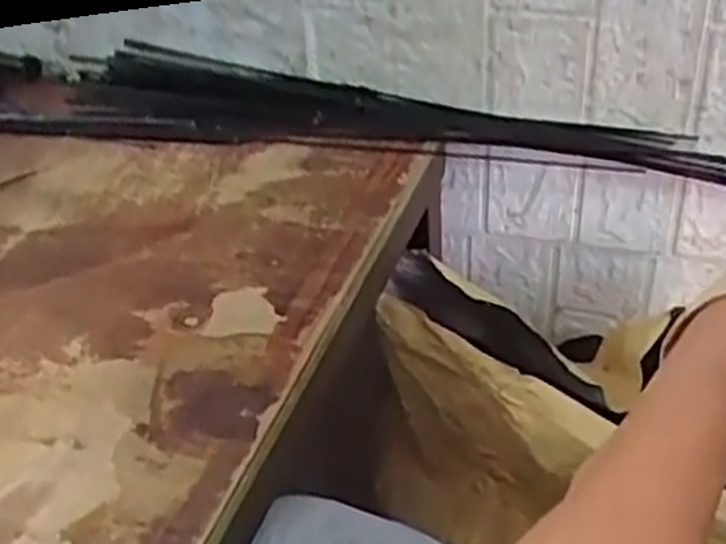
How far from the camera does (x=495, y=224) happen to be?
733mm

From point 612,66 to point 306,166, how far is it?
223mm

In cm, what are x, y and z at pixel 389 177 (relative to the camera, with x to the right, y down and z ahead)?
(1.9, -6.5, 61.7)

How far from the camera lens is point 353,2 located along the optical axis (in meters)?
0.663

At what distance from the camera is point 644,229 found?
0.684m

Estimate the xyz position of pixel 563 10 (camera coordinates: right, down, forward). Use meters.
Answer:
(0.135, -0.176, 0.599)

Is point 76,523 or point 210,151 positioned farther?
point 210,151

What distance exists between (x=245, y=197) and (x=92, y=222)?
0.103 m

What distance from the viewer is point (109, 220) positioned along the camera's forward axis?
608 mm

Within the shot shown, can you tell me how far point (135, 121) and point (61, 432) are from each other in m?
0.307

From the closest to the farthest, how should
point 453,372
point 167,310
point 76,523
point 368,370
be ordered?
point 76,523
point 167,310
point 453,372
point 368,370

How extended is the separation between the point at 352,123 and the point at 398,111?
0.038 m

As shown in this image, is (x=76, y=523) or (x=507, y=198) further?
(x=507, y=198)

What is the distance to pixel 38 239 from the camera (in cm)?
60.4

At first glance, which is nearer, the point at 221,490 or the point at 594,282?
the point at 221,490

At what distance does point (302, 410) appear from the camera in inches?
31.79

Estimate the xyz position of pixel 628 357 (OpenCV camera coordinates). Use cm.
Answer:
(20.3, 6.6, 68.1)

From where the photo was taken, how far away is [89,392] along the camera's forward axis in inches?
19.37

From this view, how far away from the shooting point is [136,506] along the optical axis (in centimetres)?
42.9

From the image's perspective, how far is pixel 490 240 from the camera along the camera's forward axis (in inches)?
29.27

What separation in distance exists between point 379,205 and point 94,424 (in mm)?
236

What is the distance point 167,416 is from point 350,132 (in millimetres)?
280

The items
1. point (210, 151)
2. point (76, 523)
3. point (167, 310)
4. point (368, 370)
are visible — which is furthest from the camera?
point (368, 370)
